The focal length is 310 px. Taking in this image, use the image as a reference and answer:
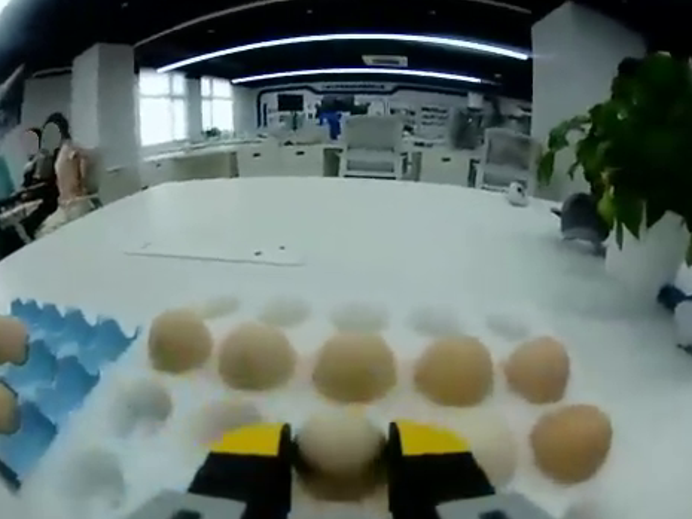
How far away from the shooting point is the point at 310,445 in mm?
98

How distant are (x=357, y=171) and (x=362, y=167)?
0.167 feet

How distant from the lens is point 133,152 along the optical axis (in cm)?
354.4

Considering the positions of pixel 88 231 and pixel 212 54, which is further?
pixel 212 54

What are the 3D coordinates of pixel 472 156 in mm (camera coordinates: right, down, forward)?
(1030, -849, 2312)

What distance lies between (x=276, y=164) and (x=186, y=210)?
2.021m

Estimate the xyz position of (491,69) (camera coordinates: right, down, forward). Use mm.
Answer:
(2959, -3927, 4997)

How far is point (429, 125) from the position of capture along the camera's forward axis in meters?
6.248

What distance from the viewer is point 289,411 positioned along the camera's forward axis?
129 millimetres

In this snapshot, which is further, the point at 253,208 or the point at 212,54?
the point at 212,54

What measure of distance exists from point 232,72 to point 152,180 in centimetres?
448.7

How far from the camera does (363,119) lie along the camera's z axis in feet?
7.290

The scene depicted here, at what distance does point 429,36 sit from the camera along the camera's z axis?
148.81 inches

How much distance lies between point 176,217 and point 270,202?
0.199 metres

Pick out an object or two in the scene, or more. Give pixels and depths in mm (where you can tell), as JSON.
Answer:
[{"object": "blue egg tray", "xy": [61, 365]}, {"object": "pale brown egg", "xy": [340, 434], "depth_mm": 101}, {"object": "potted plant", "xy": [657, 156]}, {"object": "white tray", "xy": [98, 476]}]

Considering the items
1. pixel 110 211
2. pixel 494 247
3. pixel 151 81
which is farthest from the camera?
pixel 151 81

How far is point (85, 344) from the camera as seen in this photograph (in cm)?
17.4

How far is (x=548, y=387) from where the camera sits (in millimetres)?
126
